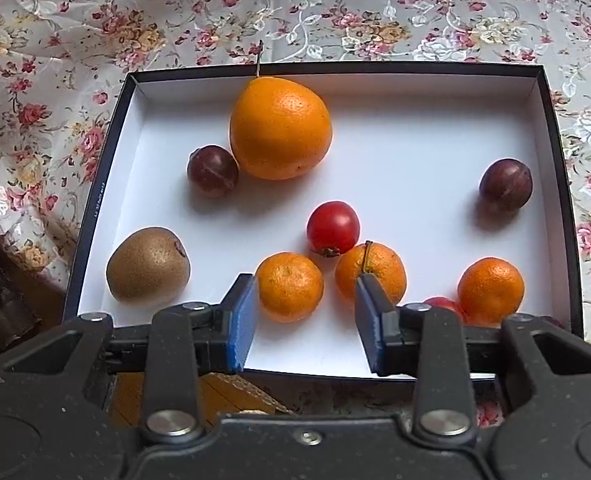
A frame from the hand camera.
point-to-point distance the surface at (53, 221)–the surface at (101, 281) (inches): 4
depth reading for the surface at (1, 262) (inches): 30
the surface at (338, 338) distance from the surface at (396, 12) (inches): 11
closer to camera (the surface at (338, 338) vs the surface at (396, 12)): surface at (338, 338)
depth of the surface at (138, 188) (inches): 13
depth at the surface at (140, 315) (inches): 12
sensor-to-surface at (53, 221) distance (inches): 15
